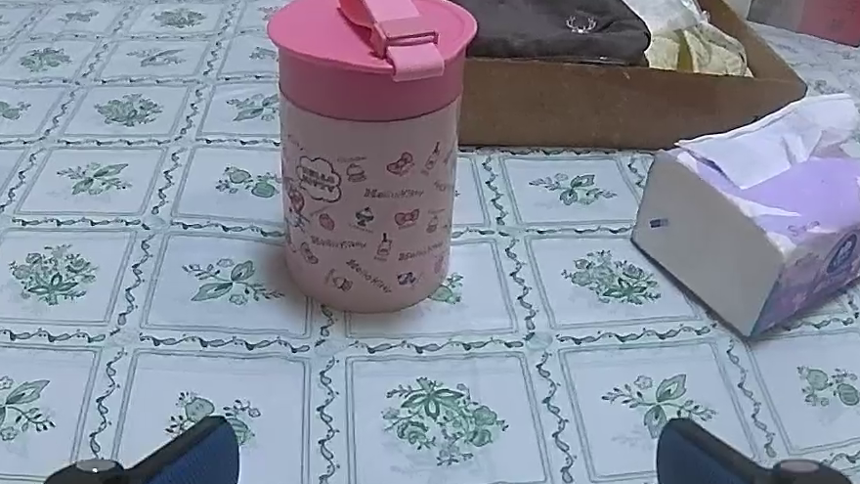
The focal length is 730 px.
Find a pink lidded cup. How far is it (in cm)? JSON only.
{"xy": [371, 159], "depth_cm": 30.2}
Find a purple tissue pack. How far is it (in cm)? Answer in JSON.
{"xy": [772, 218], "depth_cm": 32.5}
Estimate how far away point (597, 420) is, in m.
0.311
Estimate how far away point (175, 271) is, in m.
0.353
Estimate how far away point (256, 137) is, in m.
0.455
